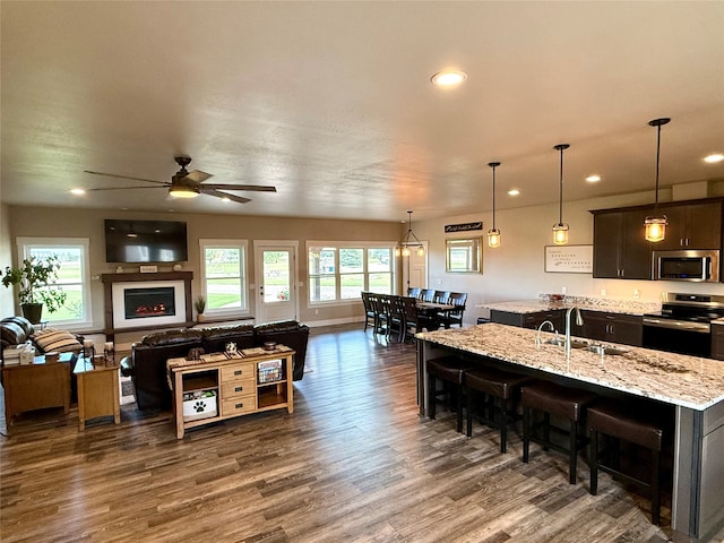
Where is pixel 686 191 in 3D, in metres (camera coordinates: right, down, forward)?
(4.45, -1.09, 5.45)

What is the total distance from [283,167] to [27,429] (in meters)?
3.74

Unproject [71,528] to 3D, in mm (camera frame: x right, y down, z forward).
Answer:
(-1850, 1641, 2533)

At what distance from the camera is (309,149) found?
3.61 meters

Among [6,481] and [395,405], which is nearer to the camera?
[6,481]

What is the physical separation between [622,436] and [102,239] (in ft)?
27.4

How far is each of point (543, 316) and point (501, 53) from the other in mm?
5257

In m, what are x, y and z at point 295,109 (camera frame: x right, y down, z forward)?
(-0.44, -1.07, 2.62)

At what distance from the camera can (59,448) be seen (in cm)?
361

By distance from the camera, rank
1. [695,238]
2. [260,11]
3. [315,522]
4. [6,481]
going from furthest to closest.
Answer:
[695,238]
[6,481]
[315,522]
[260,11]

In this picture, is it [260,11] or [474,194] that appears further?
[474,194]

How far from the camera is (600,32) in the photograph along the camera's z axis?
176 cm

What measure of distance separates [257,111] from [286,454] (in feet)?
9.13

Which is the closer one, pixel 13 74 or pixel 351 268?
pixel 13 74

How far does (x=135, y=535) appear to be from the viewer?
2459 mm

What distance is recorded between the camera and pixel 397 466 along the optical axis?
3.21 meters

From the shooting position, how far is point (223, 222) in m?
8.61

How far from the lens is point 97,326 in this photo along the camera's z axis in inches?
293

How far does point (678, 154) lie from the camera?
12.8 ft

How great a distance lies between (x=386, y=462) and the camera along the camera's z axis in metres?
3.29

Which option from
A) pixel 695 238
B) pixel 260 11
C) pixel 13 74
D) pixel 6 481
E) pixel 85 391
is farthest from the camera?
pixel 695 238

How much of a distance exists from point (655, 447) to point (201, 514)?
2927 millimetres

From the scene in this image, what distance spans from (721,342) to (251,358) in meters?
5.55
